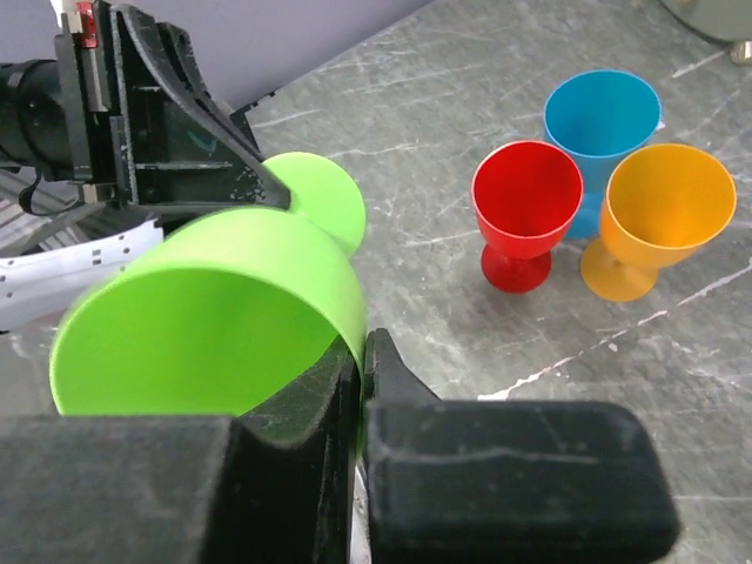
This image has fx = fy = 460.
I need the width of the yellow cup. I need it in inches. 3.1 inches.
Estimate the camera's range to the red plastic goblet. I need it in inches. 15.7 inches.
